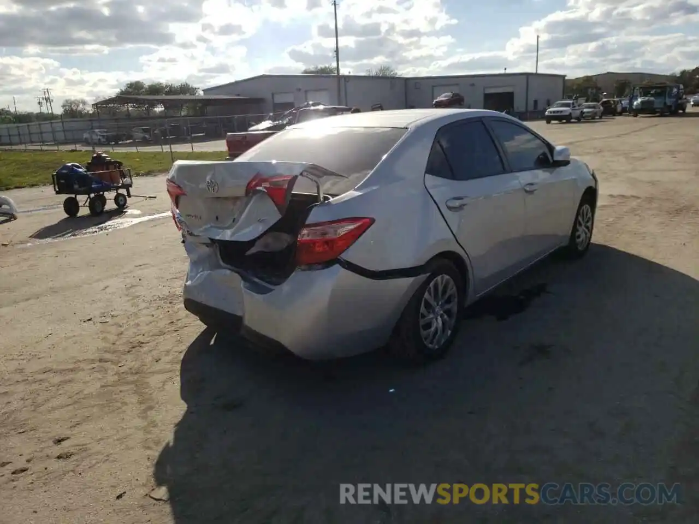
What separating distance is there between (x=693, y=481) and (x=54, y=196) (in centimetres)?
1483

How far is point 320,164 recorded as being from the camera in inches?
153

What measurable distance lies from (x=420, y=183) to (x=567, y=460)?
1876 millimetres

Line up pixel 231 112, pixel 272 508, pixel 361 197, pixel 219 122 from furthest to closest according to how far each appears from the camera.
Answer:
pixel 231 112
pixel 219 122
pixel 361 197
pixel 272 508

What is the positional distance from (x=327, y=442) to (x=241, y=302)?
1.02 meters

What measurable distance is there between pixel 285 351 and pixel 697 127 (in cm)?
3106

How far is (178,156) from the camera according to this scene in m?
24.3

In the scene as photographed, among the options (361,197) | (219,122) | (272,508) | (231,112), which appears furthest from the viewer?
(231,112)

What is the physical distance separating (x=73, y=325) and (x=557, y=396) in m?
4.03

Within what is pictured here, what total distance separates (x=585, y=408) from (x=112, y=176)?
10078 millimetres

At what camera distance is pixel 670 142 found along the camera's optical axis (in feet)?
65.7

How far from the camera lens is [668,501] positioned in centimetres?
253

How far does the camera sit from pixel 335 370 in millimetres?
3875

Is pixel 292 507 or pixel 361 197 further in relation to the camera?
pixel 361 197

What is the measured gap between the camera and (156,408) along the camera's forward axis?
3498 mm

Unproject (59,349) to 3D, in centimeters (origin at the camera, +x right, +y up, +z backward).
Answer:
(-232, -70, -441)

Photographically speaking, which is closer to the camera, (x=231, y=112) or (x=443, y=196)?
(x=443, y=196)

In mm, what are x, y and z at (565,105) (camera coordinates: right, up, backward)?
(16162, 11708, -41250)

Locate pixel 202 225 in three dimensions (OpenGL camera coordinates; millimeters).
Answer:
(-981, 243, -3689)

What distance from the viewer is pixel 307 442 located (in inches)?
121

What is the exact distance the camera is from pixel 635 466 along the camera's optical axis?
9.05 ft

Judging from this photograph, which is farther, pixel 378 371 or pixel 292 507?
pixel 378 371

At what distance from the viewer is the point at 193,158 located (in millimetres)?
23422
